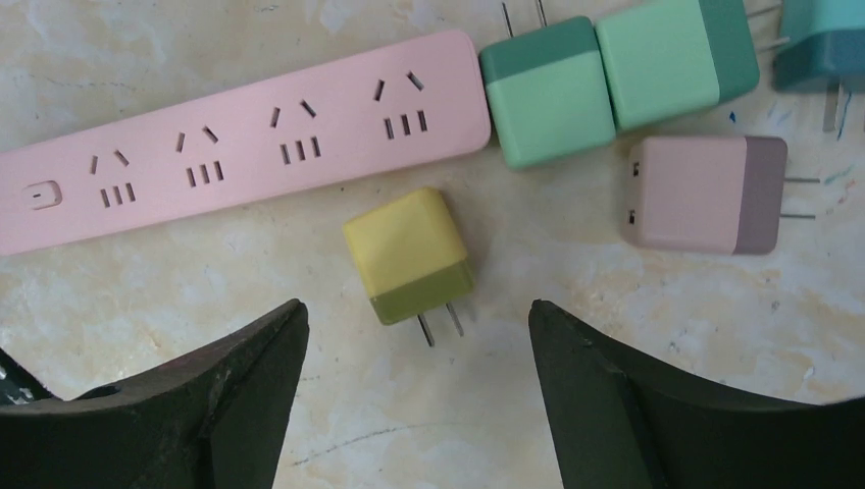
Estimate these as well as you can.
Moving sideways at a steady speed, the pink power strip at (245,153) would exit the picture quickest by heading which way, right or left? Left.
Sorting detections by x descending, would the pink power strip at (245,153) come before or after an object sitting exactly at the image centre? After.
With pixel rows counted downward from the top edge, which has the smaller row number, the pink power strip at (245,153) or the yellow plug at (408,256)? The pink power strip.
